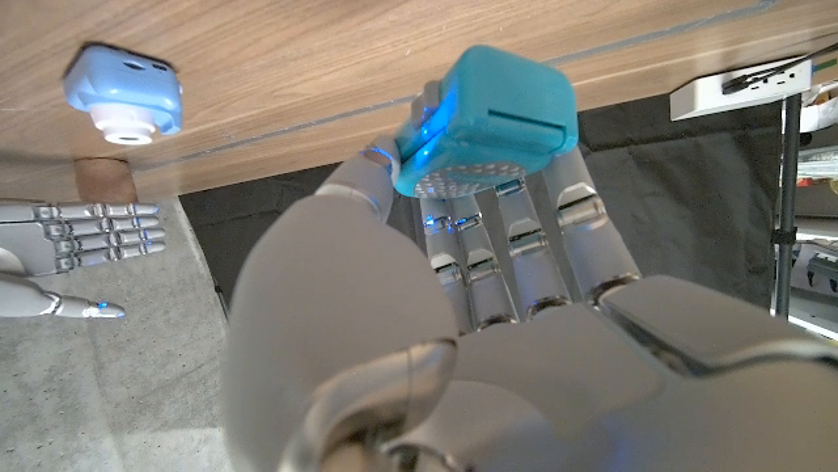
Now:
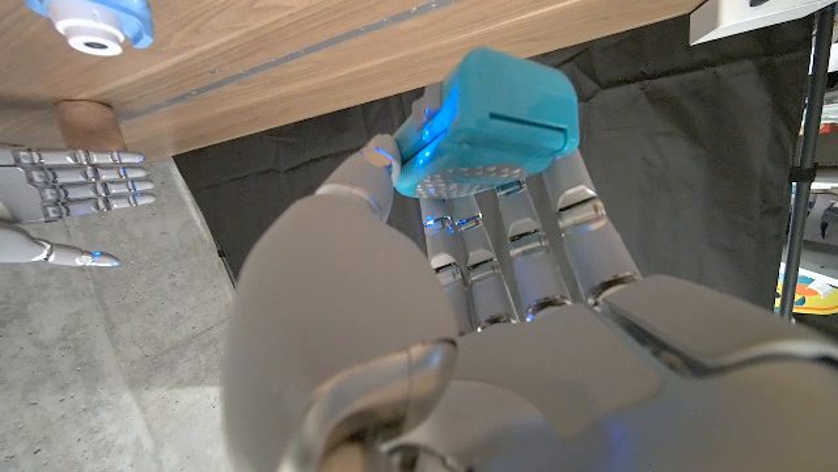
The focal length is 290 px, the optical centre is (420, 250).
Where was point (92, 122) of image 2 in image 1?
[109, 178]
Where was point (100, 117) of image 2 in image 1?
[116, 173]
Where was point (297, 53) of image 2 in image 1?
[309, 123]
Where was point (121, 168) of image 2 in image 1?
[134, 218]
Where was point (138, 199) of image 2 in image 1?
[148, 248]
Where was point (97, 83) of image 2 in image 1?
[119, 146]
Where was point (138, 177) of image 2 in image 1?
[150, 226]
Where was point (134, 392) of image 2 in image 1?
[115, 437]
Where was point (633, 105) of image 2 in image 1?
[621, 167]
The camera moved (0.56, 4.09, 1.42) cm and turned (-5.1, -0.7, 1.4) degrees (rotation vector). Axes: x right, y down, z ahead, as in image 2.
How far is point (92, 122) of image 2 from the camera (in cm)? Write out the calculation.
Same point in image 1: (109, 178)
Lens distortion: small, but non-square pixels can throw off triangulation
Estimated depth ≈ 40.8 cm
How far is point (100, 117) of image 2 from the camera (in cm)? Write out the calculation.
Same point in image 1: (116, 173)
Lens distortion: small, but non-square pixels can throw off triangulation
Estimated depth ≈ 41.4 cm
